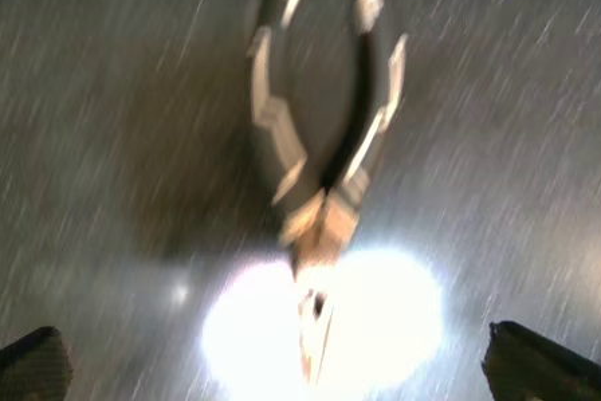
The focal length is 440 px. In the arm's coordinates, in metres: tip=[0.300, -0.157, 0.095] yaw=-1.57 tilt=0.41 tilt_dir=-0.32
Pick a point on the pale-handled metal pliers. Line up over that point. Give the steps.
Pale-handled metal pliers: pixel (319, 235)
Spot straight below the gripper: (253, 263)
Offset right in the picture ≈ 0.026 m
Offset up in the picture ≈ 0.013 m
Picture right, in the arm's axes = (cos(yaw), sin(yaw)) = (cos(-1.57), sin(-1.57)) = (0.001, -1.000)
Picture up, in the arm's axes = (-sin(yaw), cos(yaw)) = (1.000, 0.001)
Move = offset right × picture right + offset up × picture up = 0.026 × (0.001, -1.000) + 0.013 × (1.000, 0.001) = (0.013, -0.026) m
New position = tip + move = (0.300, -0.157) + (0.013, -0.026) = (0.313, -0.183) m
Length of the move = √(0.013² + (-0.026)²) = 0.029 m
Lined up already (within 0.02 m)? 0.029 ≥ 0.02, so no
